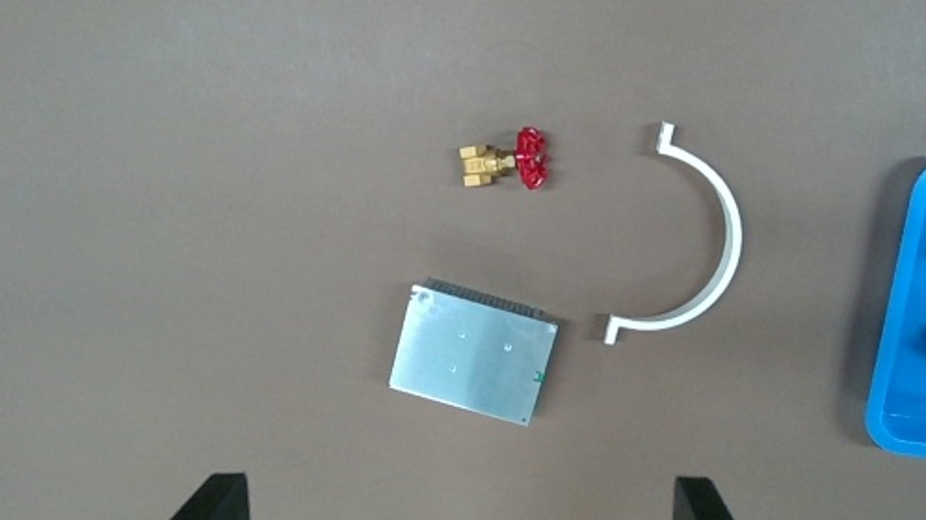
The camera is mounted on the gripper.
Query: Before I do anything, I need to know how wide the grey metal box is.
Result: 0.130 m
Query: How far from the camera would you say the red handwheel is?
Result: 0.591 m
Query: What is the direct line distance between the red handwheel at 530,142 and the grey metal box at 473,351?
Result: 0.189 m
